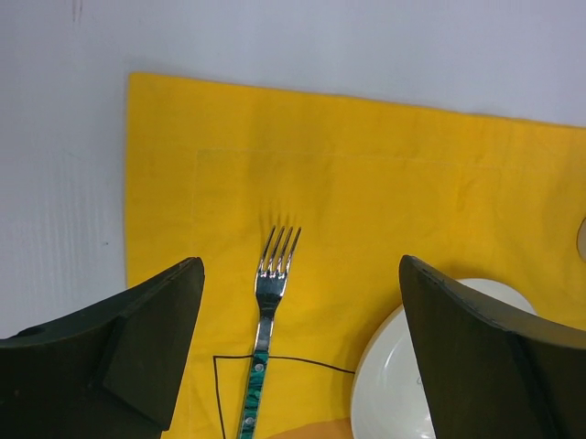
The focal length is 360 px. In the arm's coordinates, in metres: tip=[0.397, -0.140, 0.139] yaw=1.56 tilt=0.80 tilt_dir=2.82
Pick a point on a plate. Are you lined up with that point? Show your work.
Plate: pixel (389, 404)
Spot straight below the gripper: (254, 228)
Offset right in the image: about 0.118 m
Offset up in the image: about -0.166 m
Image right, in the arm's axes = (cos(yaw), sin(yaw)) = (cos(1.56), sin(1.56)) = (0.011, 1.000)
Image up, in the arm's axes = (-sin(yaw), cos(yaw)) = (-1.000, 0.011)
Move = offset right * image right + offset up * image up = 0.118 * (0.011, 1.000) + (-0.166) * (-1.000, 0.011) = (0.167, 0.116) m
Target = tip + move = (0.397, -0.140) + (0.167, 0.116) = (0.564, -0.024) m
Length of the move = sqrt(0.167^2 + 0.116^2) = 0.203 m
Lined up (within 0.02 m)? 0.203 >= 0.02, so no
